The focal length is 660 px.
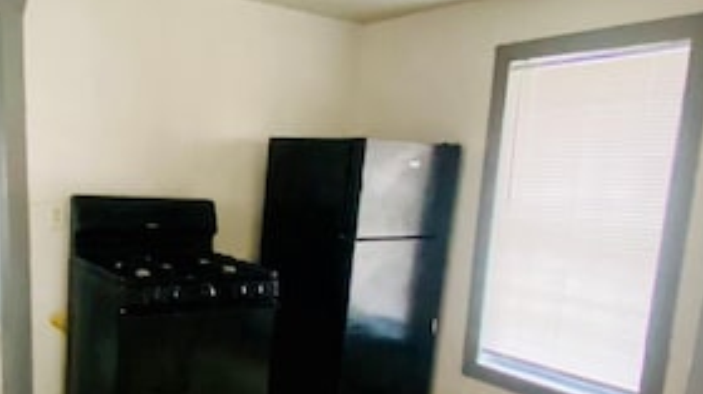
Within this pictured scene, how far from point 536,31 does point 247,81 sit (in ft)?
4.75

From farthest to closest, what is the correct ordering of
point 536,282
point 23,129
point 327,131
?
point 327,131 > point 536,282 > point 23,129

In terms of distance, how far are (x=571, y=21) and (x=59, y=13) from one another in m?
2.31

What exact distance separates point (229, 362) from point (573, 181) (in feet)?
5.78

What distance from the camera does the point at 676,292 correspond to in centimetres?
294

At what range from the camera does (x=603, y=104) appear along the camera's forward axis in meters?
3.25

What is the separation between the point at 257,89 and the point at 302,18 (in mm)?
515

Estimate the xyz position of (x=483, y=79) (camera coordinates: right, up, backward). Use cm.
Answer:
(61, 56, -364)

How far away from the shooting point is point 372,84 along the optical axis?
4202 mm

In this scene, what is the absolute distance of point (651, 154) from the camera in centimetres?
306

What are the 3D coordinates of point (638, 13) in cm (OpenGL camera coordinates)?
(112, 71, -312)

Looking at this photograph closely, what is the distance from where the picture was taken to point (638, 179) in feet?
10.1

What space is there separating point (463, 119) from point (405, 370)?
1.35m

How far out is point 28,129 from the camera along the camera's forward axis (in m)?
2.90

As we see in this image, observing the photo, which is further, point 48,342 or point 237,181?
point 237,181

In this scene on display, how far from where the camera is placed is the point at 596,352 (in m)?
3.20

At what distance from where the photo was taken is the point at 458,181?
371cm

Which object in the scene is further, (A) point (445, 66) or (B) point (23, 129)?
(A) point (445, 66)

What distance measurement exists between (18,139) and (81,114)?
0.34 m

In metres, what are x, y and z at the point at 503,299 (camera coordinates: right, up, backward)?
(0.73, -0.54, -3.52)

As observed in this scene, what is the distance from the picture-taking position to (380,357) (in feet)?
11.4

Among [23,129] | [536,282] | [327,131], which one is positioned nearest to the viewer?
[23,129]

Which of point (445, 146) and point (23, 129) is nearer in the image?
point (23, 129)
